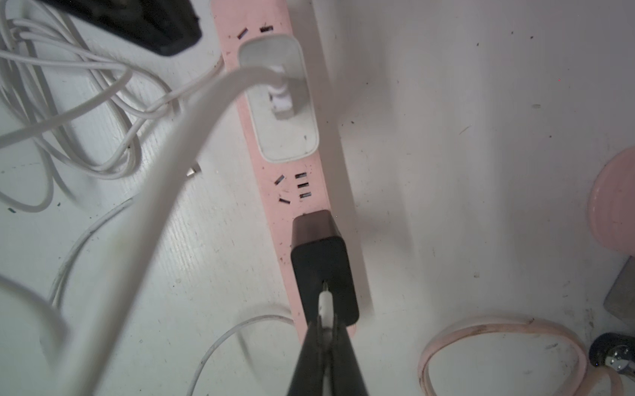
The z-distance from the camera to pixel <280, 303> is 21 cm.
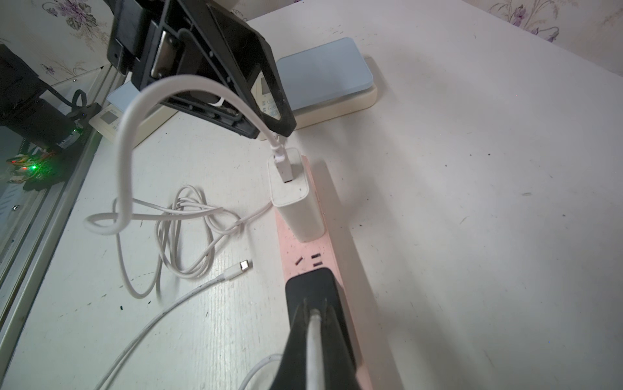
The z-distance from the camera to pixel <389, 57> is 34 cm.
